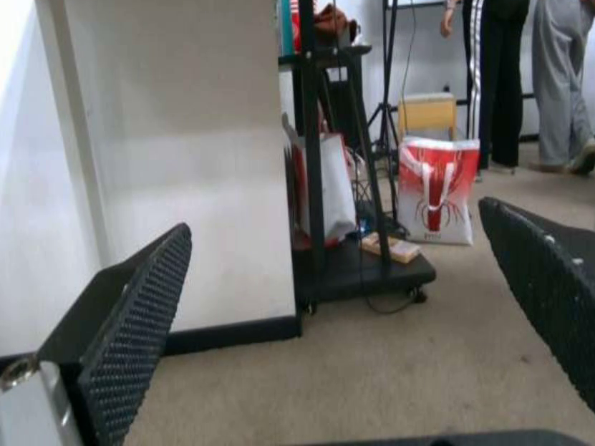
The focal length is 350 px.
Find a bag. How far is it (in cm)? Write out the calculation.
Position in the image: (438, 169)
Edges: (399, 189), (470, 192)
Size in the image = √((470 - 399)² + (192 - 189)²) = 71 px
True size ≈ 26.1 cm
Distance from the camera = focal length × true size / size in the image = 350 × 26.1 / 71 = 128.7 cm
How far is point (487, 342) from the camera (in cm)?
87.2
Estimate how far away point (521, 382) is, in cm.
75.3
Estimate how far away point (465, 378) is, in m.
0.775
